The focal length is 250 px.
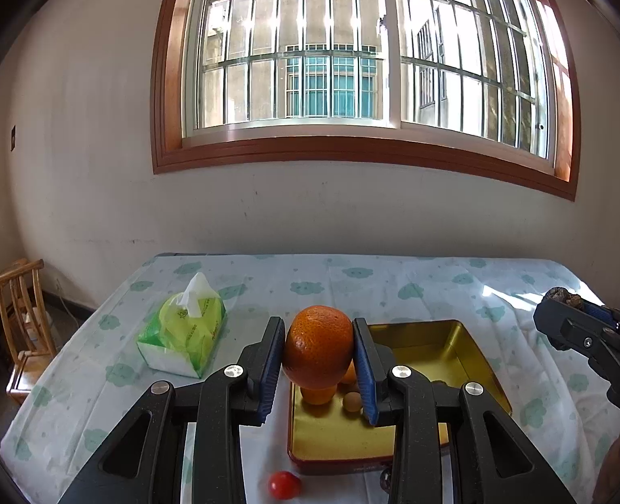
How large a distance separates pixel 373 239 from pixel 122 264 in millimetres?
1030

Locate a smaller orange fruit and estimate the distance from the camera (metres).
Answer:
(317,395), 0.239 metres

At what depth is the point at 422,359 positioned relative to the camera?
301 mm

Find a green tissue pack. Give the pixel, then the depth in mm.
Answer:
(182, 335), 278 mm

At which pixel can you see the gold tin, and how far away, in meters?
(469, 349), 0.266 meters

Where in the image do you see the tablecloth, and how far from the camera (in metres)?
(356,285), 0.488 metres

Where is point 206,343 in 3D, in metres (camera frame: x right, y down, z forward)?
(-0.141, 0.122, 0.298)

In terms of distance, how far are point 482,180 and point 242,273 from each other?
2.315ft

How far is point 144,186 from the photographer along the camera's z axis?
71.3 cm

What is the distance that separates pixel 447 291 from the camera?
1.479ft

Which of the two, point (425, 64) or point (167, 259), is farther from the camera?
point (425, 64)

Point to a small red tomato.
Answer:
(284, 485)

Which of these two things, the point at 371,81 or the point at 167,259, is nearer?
the point at 167,259

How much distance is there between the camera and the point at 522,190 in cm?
56.7

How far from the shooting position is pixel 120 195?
0.74 m

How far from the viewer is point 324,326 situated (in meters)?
0.10

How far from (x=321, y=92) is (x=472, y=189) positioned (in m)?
0.59

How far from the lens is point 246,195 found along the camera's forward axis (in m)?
0.69

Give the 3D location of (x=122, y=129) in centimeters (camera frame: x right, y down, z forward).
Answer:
(-68.3, -45.0, 62.8)

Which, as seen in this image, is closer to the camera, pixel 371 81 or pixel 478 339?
pixel 478 339

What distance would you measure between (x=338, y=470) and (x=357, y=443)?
0.05 meters

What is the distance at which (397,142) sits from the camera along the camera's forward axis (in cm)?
57.6
